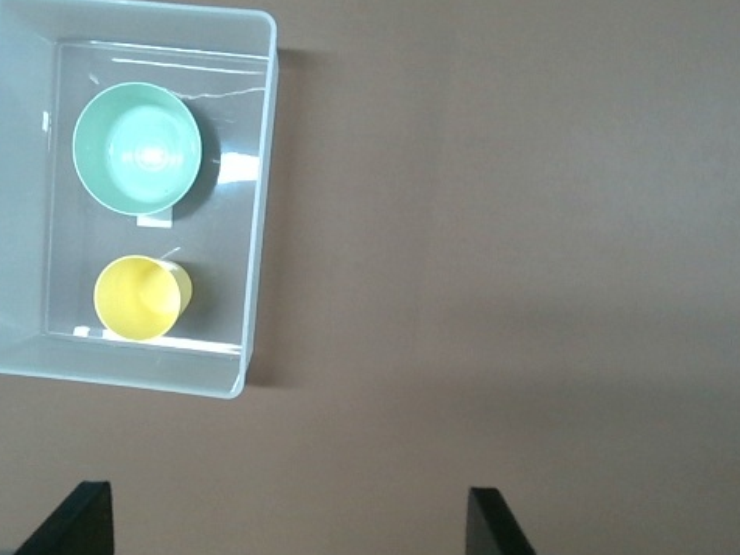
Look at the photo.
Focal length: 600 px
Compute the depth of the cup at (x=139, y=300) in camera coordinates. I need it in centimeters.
The depth of the cup at (x=139, y=300) is 55.9 centimetres.
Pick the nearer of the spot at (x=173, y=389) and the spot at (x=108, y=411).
Looking at the spot at (x=173, y=389) and the spot at (x=108, y=411), what sits nearer the lens is the spot at (x=173, y=389).
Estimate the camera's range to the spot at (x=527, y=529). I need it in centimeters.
From where the picture was taken, the spot at (x=527, y=529) is about 62.9 centimetres away.
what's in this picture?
a clear plastic bin with a mint green bowl and a yellow cup inside sits on a plain brownish surface, with two dark gripper fingers at the bottom edge.
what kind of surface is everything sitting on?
it's a plain, smooth brownish-grey surface with some soft shadows and light on it.
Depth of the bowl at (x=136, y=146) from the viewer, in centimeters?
The depth of the bowl at (x=136, y=146) is 58.2 centimetres.
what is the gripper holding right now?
nothing, it's open and empty
